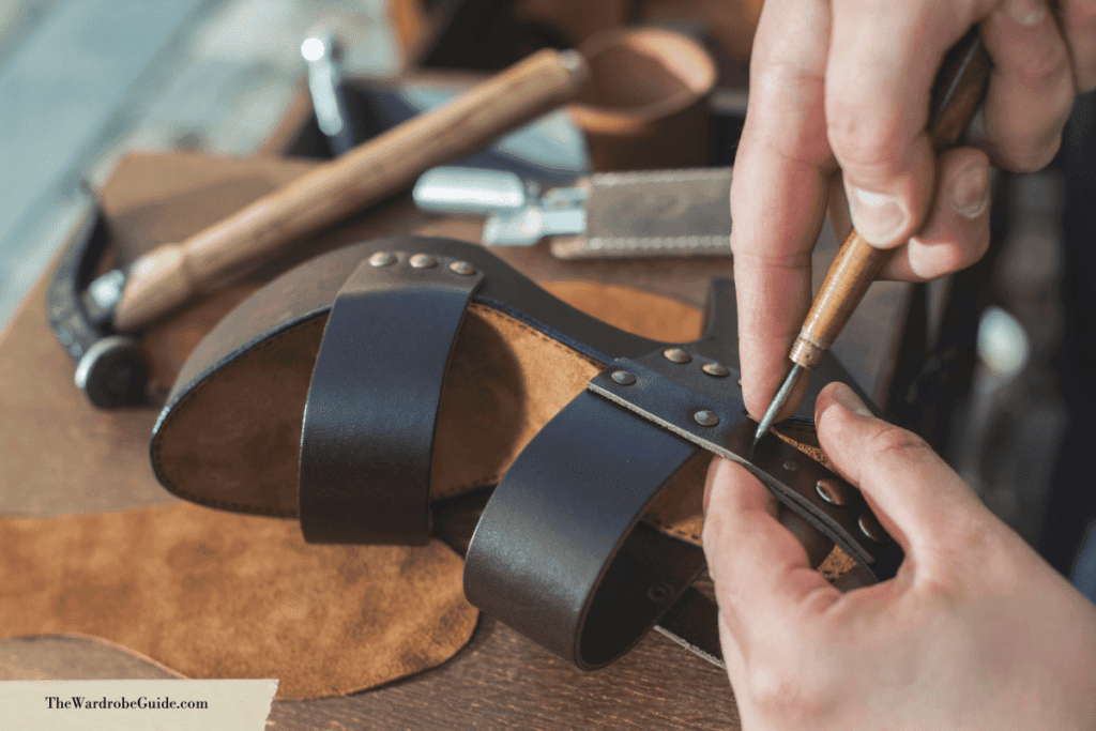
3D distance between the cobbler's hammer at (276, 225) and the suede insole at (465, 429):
14.0 centimeters
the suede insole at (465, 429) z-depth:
31.7 centimeters
